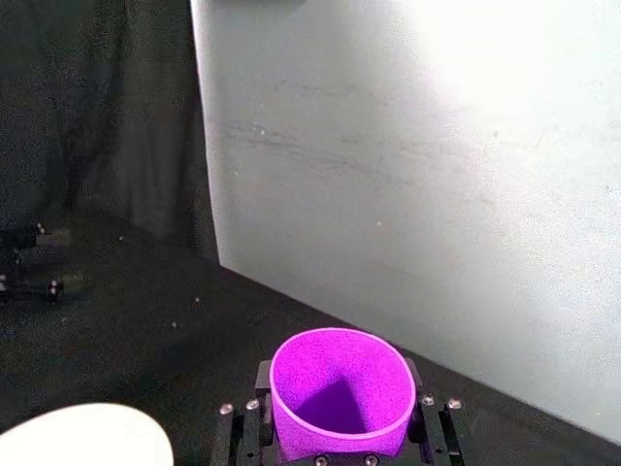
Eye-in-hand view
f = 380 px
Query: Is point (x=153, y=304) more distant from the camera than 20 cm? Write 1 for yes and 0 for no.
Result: 1
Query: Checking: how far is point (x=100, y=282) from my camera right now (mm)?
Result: Depth: 575 mm.
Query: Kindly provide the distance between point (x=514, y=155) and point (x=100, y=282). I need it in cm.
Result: 67.8 cm or so.
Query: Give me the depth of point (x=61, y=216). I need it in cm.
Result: Roughly 80.3 cm.
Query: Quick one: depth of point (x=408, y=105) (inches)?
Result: I'd say 27.0 in.
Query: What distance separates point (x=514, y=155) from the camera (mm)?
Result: I'd say 612 mm.
